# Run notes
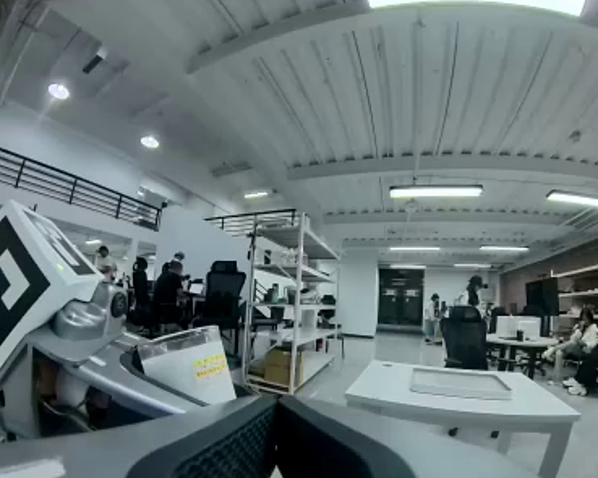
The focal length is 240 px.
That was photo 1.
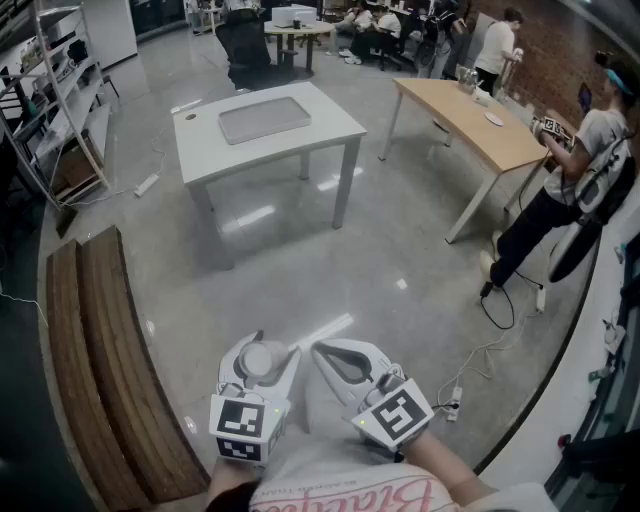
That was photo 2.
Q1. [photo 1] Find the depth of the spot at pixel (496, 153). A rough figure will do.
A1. roughly 2.2m

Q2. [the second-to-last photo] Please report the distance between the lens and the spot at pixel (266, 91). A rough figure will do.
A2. roughly 1.9m

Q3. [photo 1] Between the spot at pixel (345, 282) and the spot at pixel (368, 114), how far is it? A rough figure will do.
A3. roughly 4.1m

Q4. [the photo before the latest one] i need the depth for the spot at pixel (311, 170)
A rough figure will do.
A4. roughly 2.9m

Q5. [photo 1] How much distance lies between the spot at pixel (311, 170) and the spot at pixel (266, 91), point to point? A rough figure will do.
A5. roughly 1.2m

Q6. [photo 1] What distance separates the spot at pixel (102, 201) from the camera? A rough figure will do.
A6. roughly 5.3m

